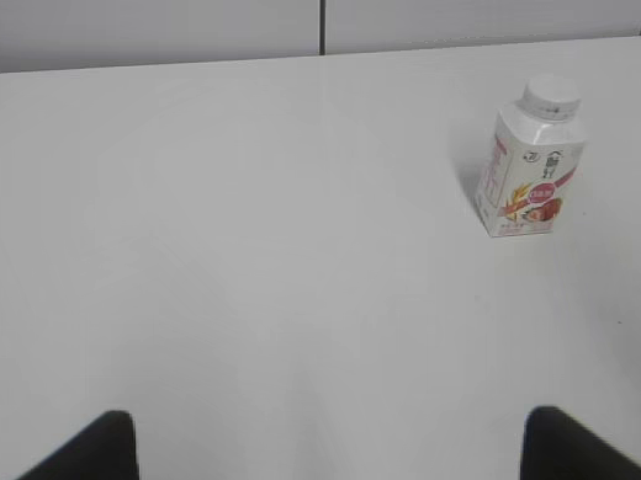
Measured across, the bottle comes to 58 mm.
The depth of the bottle is 429 mm.
The distance between the lens and the cap is 405 mm.
The longest visible dimension of the bottle is 119 mm.
